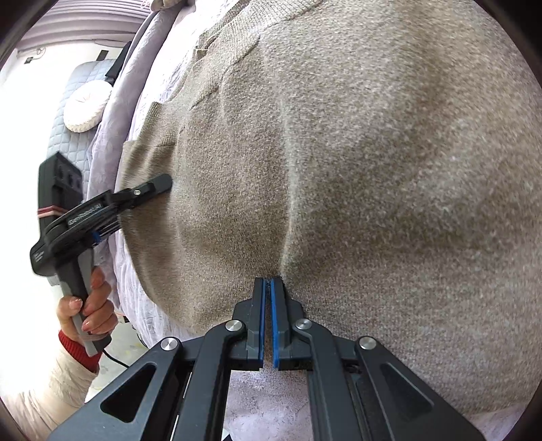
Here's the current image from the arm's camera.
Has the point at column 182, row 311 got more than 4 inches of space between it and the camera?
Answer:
Yes.
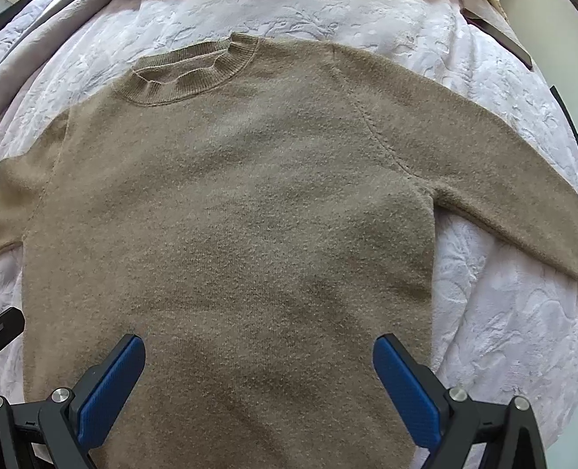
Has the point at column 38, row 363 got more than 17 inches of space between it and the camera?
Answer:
No.
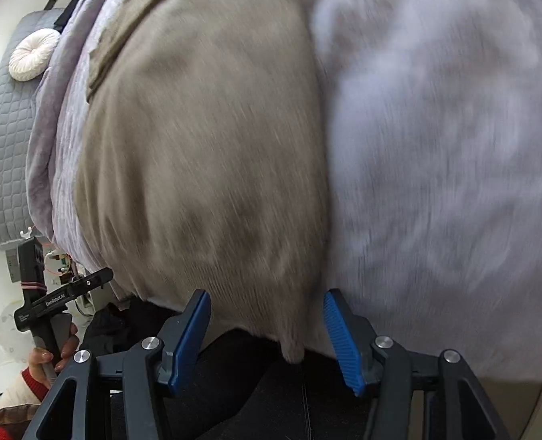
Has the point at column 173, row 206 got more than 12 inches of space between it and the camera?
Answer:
No.
